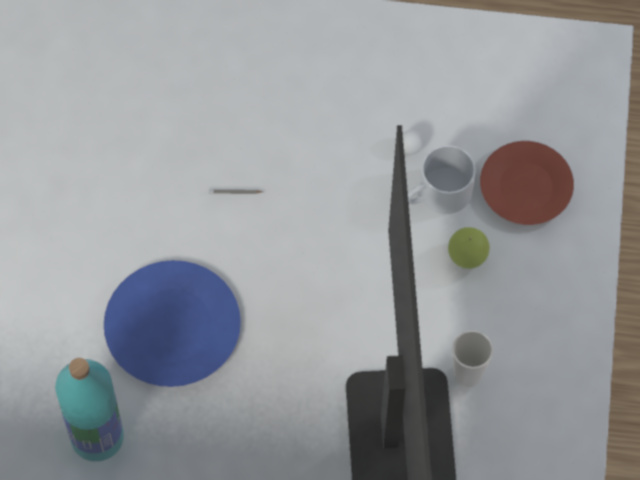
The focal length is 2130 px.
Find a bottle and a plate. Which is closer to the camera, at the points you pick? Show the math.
Bottle: pixel (90, 409), depth ≈ 326.9 cm
Plate: pixel (527, 182), depth ≈ 369.5 cm
Compare the depths: 326.9 < 369.5
Closer: bottle
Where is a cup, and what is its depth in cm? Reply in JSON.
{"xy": [471, 357], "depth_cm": 354.1}
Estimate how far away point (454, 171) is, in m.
3.703
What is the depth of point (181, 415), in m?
3.516
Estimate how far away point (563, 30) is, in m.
3.828
